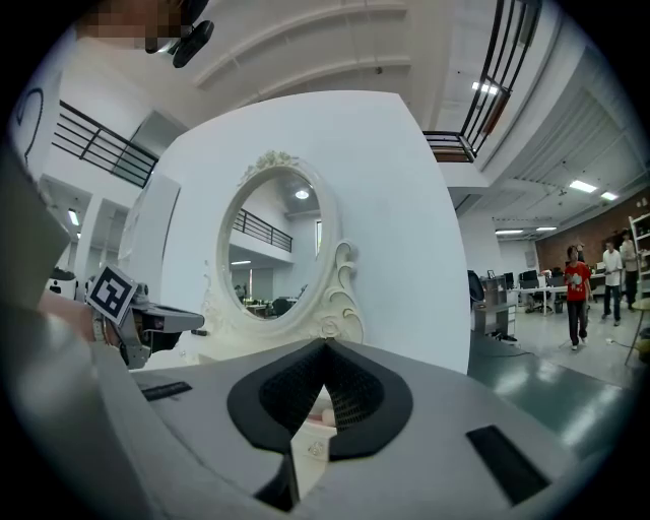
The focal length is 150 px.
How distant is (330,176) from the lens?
520 mm

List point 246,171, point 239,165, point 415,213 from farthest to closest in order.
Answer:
point 239,165 → point 246,171 → point 415,213

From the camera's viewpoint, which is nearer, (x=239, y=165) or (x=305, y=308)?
(x=305, y=308)

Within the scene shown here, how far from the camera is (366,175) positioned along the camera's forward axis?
487 millimetres

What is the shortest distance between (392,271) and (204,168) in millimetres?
1254

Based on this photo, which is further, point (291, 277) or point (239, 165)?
point (239, 165)

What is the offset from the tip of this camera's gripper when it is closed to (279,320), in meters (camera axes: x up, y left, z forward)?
(-0.122, 0.123, 0.308)

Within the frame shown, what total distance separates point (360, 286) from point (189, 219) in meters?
0.98

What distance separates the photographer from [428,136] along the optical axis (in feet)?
7.07

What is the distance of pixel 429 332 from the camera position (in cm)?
35.1

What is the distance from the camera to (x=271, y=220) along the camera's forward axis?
22.47 inches

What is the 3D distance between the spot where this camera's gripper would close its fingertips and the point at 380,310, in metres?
0.34

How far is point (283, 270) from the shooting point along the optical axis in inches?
19.95

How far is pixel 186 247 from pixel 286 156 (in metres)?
0.71

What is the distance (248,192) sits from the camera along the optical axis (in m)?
0.61

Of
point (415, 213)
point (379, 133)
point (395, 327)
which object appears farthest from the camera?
point (379, 133)

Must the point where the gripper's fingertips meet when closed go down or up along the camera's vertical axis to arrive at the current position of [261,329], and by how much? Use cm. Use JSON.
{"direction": "down", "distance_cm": 16.2}

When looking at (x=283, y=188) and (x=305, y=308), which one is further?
(x=283, y=188)

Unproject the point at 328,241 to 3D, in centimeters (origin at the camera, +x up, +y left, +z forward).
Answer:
(5.0, -0.9, 41.5)

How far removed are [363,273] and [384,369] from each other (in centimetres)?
37.2

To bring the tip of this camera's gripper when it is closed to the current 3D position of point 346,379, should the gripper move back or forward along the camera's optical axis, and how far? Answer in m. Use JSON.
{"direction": "back", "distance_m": 0.027}

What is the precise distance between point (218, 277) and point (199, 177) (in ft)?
2.59

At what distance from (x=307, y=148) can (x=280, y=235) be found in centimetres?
39.7

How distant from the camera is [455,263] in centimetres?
36.6

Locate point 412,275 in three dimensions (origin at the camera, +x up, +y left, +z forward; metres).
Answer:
(-0.045, -0.246, 0.394)

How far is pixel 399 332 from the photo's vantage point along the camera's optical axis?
0.37 metres

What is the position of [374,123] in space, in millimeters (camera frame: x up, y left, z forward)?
(597, -215, 524)
